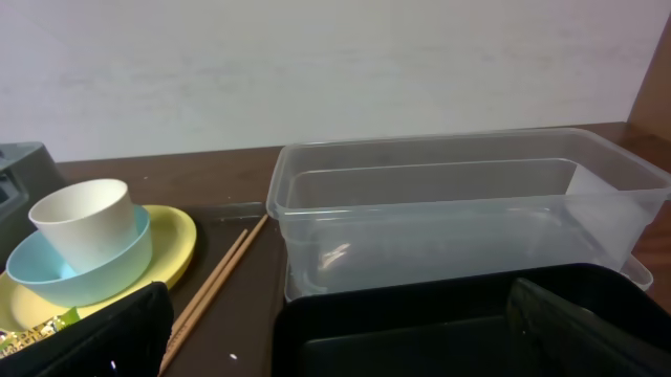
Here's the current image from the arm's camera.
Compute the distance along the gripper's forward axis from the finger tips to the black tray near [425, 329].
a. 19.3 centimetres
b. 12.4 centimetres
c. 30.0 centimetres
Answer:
b
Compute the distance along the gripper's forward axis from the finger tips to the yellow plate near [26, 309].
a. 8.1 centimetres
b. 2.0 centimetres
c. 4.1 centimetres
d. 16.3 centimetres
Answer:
d
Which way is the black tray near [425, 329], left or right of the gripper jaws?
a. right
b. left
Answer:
a
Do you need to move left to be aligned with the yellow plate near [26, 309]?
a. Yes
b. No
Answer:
a
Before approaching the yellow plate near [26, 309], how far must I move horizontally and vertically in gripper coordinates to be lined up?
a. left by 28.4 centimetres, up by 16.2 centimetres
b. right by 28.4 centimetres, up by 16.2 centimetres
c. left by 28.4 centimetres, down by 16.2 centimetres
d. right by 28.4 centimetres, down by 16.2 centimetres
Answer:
c
